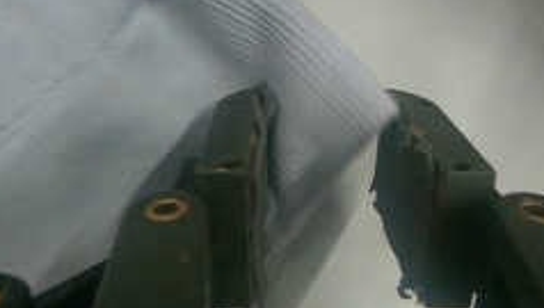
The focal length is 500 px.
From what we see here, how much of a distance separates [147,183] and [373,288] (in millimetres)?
58

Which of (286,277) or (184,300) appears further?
(286,277)

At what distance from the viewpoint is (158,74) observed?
11.1 cm

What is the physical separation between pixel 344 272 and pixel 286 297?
1.5 centimetres

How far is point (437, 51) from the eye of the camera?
0.459 ft

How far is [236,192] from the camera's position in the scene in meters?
0.08

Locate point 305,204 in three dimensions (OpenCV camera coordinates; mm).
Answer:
(7, 10, 103)

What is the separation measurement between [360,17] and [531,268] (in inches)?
3.68

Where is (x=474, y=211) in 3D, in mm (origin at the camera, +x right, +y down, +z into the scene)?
(31, 9, 77)

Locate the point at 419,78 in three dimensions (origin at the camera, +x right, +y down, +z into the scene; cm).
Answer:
(4.1, -2.1, 13.7)

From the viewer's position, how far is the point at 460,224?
0.08 m

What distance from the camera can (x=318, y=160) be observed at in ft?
0.33

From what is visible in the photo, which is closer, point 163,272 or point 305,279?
point 163,272

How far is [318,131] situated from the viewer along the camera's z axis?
0.10 meters

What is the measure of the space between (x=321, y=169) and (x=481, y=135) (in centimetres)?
5.9

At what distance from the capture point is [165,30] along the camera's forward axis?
113 millimetres

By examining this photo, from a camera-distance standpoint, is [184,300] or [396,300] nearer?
[184,300]

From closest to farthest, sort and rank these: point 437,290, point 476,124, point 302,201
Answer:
point 437,290 < point 302,201 < point 476,124

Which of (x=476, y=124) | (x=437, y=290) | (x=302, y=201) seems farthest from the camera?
(x=476, y=124)

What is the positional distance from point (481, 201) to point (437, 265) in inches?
0.49

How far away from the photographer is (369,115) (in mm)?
96

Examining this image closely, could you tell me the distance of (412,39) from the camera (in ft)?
0.46

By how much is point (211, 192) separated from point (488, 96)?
9.7 centimetres
